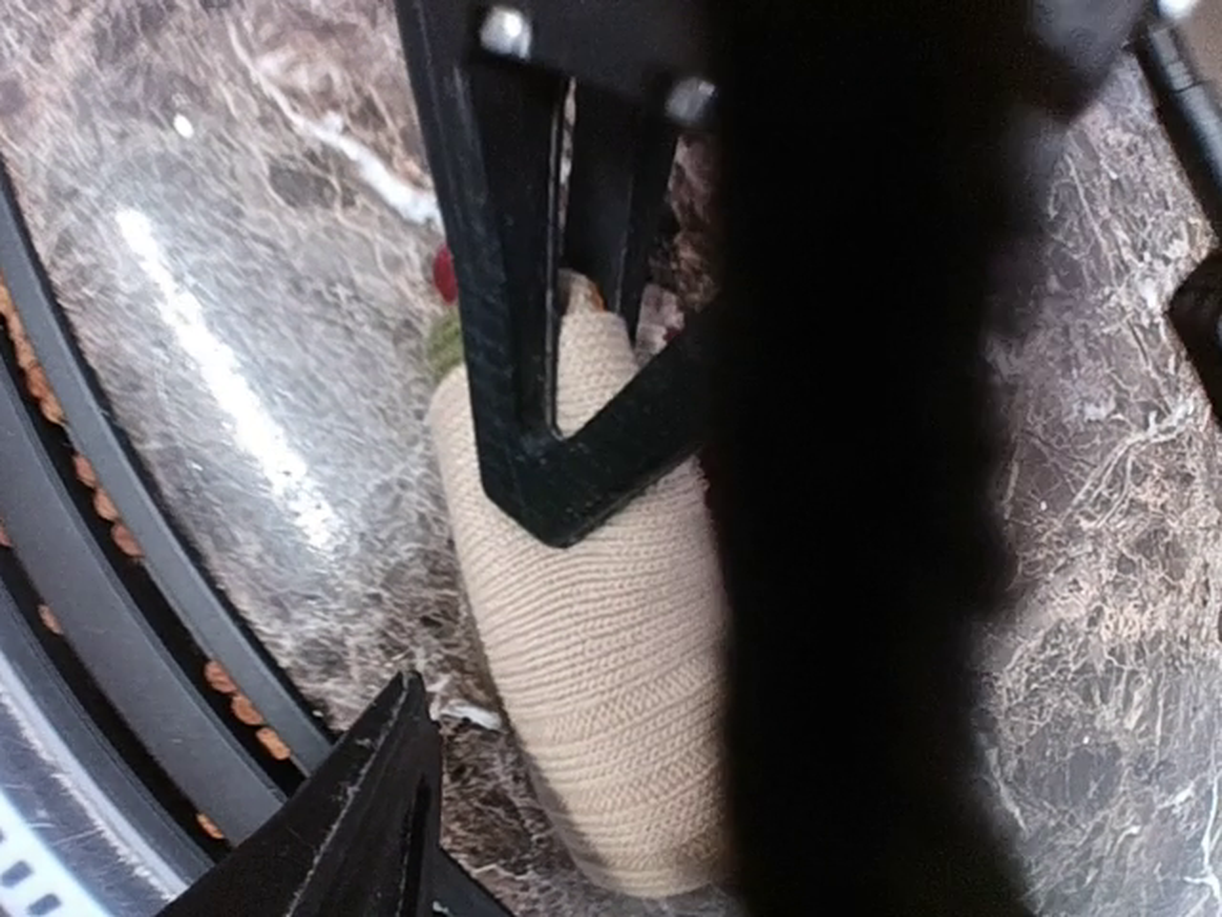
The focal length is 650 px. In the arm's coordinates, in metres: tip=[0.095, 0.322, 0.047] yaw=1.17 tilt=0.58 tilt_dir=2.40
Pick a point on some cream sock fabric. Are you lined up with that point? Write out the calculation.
Cream sock fabric: at (600, 631)
Spot straight below the gripper: (596, 684)
Offset right in the picture ≈ 0.002 m
Offset up in the picture ≈ 0.006 m
Picture right, in the arm's axes = (cos(yaw), sin(yaw)) = (cos(1.17), sin(1.17)) = (0.390, 0.921)
Picture up, in the arm's axes = (-sin(yaw), cos(yaw)) = (-0.921, 0.390)
Move = offset right * picture right + offset up * picture up = 0.002 * (0.390, 0.921) + 0.006 * (-0.921, 0.390) = (-0.005, 0.004) m
New position = tip + move = (0.095, 0.322) + (-0.005, 0.004) = (0.090, 0.326) m
Distance to move = sqrt((-0.005)^2 + 0.004^2) = 0.006 m
Lined up (within 0.02 m)? 0.006 < 0.02, so yes
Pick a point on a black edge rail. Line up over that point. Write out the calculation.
Black edge rail: at (65, 545)
Spot straight below the gripper: (596, 684)
Offset right in the picture ≈ -0.101 m
Offset up in the picture ≈ 0.011 m
Picture right, in the arm's axes = (cos(yaw), sin(yaw)) = (cos(1.17), sin(1.17)) = (0.390, 0.921)
Picture up, in the arm's axes = (-sin(yaw), cos(yaw)) = (-0.921, 0.390)
Move = offset right * picture right + offset up * picture up = -0.101 * (0.390, 0.921) + 0.011 * (-0.921, 0.390) = (-0.050, -0.089) m
New position = tip + move = (0.095, 0.322) + (-0.050, -0.089) = (0.045, 0.233) m
Distance to move = sqrt((-0.050)^2 + (-0.089)^2) = 0.102 m
Lined up before the move (within 0.02 m)? 0.102 >= 0.02, so no
